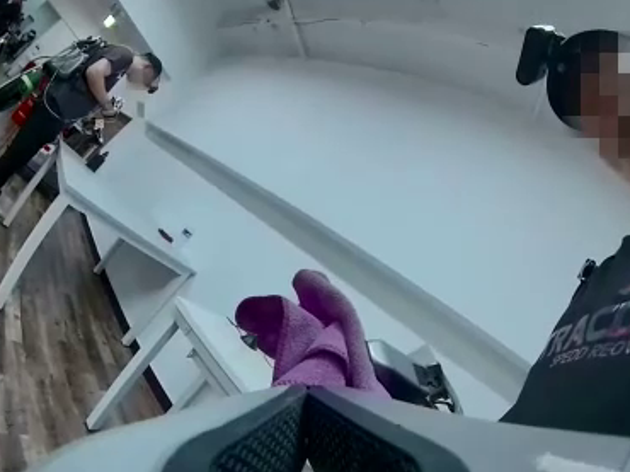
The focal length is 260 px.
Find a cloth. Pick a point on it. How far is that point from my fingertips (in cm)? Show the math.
Where the fingertips would meet: pixel (320, 381), depth: about 11.0 cm
Cloth: pixel (307, 338), depth: about 15.7 cm
Ahead = object depth - fingertip depth = 15.7 - 11.0 = 4.7 cm
Right of the fingertips: about -0.5 cm
Down from the fingertips: about -0.6 cm
Total distance = sqrt(ahead^2 + right^2 + down^2) = sqrt(4.7^2 + (-0.5)^2 + (-0.6)^2) = 4.8 cm
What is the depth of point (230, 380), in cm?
68.3
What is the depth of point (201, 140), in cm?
204.8
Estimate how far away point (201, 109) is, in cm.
232.7
